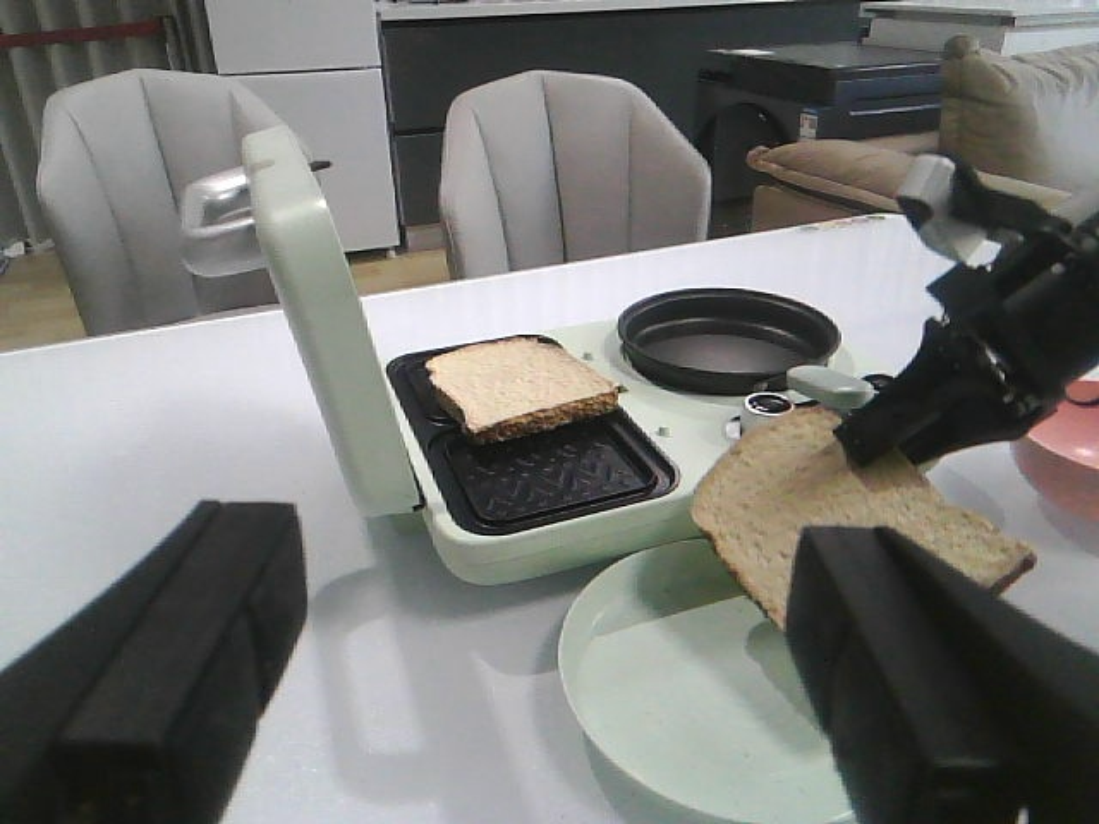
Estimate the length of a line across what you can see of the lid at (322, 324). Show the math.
Real size ~ 3.1 cm
Endpoints: (294, 334), (360, 311)
Apparent size = sqrt((360 - 294)**2 + (334 - 311)**2) = 70 px
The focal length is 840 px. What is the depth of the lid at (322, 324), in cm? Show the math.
Depth = focal length * real size / apparent size = 840 * 3.1 / 70 = 37.2 cm
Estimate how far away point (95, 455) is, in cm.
64.7
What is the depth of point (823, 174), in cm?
180.6
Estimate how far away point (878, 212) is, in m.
1.67
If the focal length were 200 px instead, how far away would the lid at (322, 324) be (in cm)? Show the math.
Depth = focal length * real size / apparent size = 200 * 3.1 / 70 = 8.9 cm
